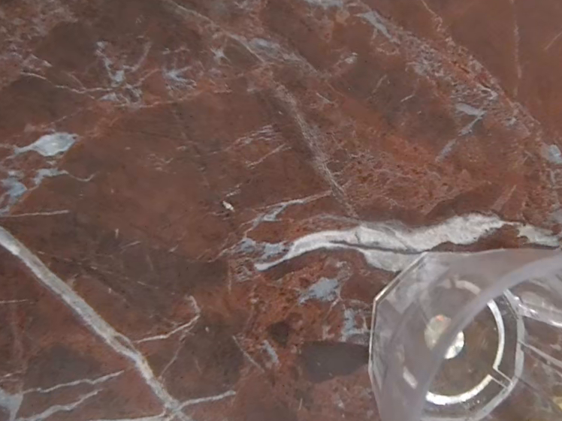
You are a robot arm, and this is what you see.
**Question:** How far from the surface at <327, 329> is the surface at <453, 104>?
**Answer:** Approx. 97 millimeters.

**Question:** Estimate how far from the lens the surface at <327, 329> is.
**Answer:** Approx. 196 millimeters.

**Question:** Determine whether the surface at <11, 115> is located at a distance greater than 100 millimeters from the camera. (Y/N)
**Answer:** Y.

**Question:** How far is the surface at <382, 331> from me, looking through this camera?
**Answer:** Approx. 194 millimeters.

